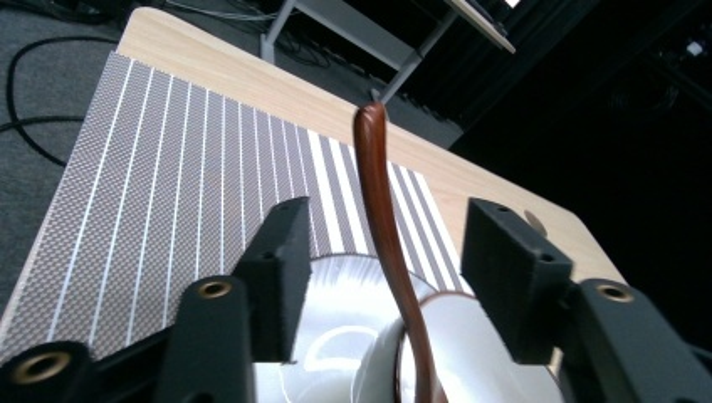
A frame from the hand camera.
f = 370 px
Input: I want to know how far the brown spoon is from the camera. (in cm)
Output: 12.0
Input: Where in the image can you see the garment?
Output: not in this picture
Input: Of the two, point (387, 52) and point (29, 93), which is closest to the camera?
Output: point (29, 93)
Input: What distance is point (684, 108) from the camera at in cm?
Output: 133.2
